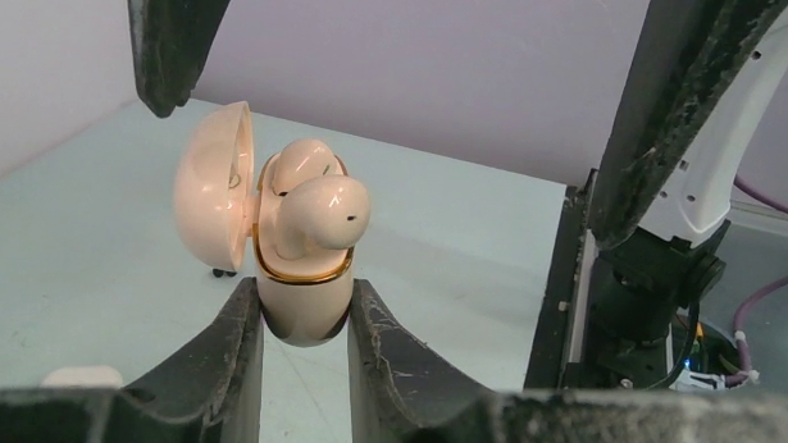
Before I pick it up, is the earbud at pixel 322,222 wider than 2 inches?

No

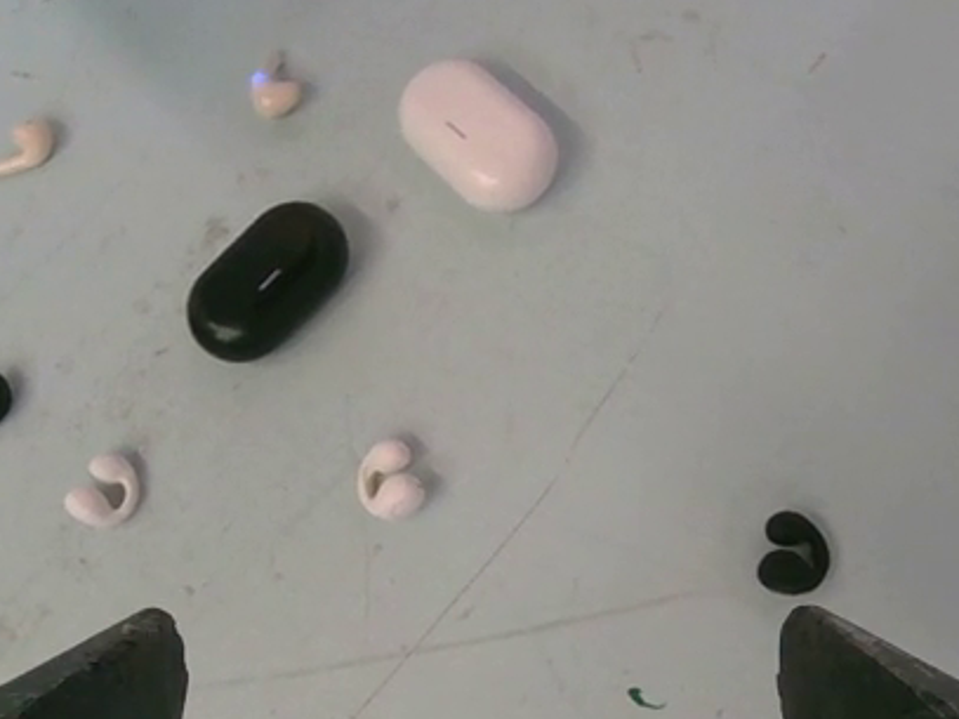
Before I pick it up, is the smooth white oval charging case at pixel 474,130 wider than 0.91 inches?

Yes

